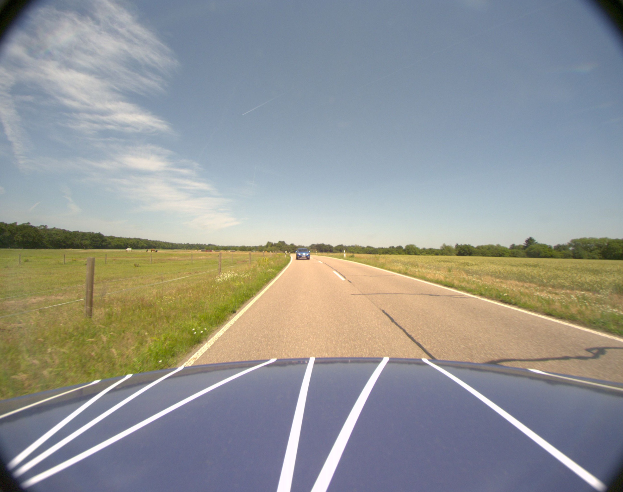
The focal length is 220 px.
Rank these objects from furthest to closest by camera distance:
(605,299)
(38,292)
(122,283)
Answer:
(122,283) → (38,292) → (605,299)

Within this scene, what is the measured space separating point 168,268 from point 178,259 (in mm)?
16588

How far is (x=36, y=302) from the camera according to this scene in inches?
341

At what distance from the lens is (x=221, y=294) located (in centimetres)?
754

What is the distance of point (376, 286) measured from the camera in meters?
8.98

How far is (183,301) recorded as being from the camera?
6504mm

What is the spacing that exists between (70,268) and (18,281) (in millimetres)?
12490

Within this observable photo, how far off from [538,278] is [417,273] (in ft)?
25.1

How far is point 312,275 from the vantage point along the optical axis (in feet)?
41.1

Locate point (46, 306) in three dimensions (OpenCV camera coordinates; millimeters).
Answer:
(-9448, 2071, 7757)

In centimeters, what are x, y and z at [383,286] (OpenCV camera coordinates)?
(287, 155, 891)

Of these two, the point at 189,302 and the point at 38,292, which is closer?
the point at 189,302

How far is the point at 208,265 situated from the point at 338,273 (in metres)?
21.6

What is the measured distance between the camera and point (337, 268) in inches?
656

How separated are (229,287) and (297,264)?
12.3 metres

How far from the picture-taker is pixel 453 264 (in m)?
24.1

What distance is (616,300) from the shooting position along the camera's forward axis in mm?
8231

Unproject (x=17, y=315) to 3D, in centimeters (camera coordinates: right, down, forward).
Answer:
(-886, 201, 657)

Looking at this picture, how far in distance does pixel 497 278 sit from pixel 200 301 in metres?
18.0

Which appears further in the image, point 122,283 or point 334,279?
point 122,283

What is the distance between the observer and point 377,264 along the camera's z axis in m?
18.6

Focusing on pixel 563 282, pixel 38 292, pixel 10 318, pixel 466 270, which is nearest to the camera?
pixel 10 318

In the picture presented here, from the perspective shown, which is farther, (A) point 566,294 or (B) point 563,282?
(B) point 563,282
